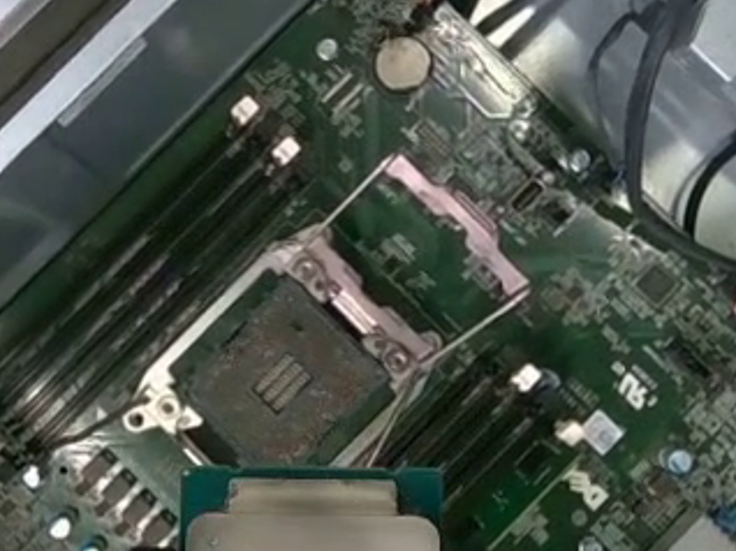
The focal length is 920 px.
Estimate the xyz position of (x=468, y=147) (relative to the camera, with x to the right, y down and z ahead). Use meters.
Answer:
(0.036, -0.047, 0.343)

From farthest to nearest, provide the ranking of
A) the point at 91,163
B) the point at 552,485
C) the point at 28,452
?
the point at 552,485, the point at 28,452, the point at 91,163

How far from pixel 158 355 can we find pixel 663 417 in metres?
0.184

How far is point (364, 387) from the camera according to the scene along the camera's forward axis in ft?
1.095

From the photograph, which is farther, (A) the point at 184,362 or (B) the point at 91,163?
(A) the point at 184,362

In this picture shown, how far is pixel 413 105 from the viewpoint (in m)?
0.342

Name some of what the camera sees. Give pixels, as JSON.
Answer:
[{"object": "cpu cover", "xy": [440, 230]}]

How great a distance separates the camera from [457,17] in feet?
1.128

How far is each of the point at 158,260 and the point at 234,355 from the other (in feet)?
0.145

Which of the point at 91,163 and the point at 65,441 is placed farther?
the point at 65,441

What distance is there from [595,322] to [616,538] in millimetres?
77

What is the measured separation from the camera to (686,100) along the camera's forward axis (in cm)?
36.7

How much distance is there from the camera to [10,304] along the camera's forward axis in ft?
1.059

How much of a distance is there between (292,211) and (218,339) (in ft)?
0.176

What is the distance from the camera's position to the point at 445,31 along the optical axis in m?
0.343

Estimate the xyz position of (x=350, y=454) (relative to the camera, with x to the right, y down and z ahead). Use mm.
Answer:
(-7, 64, 336)

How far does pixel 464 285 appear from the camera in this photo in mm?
342

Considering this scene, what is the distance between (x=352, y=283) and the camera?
1.068ft
